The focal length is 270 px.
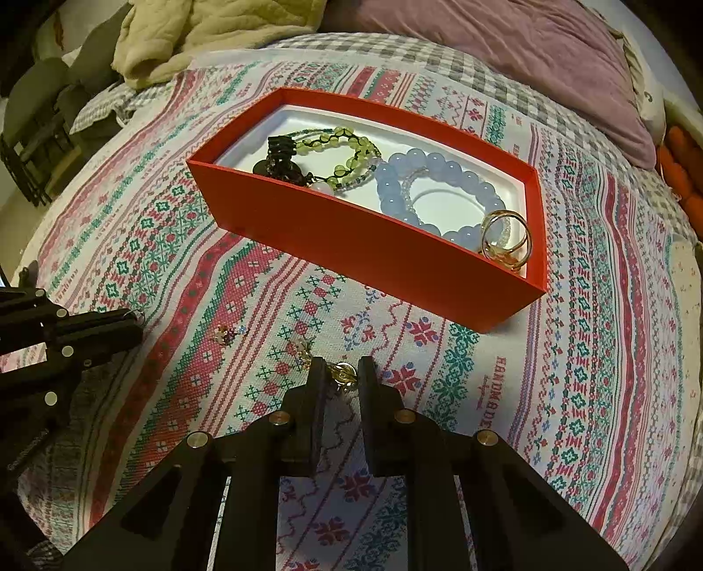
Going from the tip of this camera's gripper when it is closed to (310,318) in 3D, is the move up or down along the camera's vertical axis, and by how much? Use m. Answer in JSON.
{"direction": "up", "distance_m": 0.026}

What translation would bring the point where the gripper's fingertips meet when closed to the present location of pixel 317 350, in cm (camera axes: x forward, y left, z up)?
(0.1, 1.4, 1.1)

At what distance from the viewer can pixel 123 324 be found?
0.109m

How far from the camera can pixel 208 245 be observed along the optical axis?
15.3 cm

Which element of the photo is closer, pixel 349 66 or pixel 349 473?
pixel 349 473

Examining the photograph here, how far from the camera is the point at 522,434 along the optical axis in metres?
0.110

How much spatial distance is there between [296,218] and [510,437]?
0.157m

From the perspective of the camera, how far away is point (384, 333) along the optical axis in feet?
0.447

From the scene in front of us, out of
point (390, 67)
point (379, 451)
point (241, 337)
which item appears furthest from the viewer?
point (390, 67)

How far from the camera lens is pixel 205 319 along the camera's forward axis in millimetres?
133

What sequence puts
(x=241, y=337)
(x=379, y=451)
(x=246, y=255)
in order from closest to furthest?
1. (x=379, y=451)
2. (x=241, y=337)
3. (x=246, y=255)

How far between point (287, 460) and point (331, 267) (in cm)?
10.3

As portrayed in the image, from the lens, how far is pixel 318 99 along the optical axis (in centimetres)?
14.6

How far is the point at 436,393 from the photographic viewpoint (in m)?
0.124

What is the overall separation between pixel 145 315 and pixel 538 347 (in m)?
0.238

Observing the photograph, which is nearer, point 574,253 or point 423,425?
point 423,425

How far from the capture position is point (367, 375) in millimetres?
105

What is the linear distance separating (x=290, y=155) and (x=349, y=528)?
0.187m

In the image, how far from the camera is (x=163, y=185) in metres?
0.175

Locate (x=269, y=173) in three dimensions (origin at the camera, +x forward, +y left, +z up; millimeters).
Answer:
(126, 39, 65)

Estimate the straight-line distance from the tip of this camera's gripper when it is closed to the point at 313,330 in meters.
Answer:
0.027

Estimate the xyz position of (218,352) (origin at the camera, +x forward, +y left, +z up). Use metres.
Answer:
(0.126, 0.065, -0.028)

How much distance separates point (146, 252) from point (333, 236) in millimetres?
133

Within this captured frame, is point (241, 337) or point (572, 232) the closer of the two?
point (241, 337)

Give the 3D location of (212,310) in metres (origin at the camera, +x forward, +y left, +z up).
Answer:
(0.135, 0.072, -0.007)

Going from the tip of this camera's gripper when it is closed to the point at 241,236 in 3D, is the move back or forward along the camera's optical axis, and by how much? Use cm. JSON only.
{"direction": "forward", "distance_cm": 2.8}
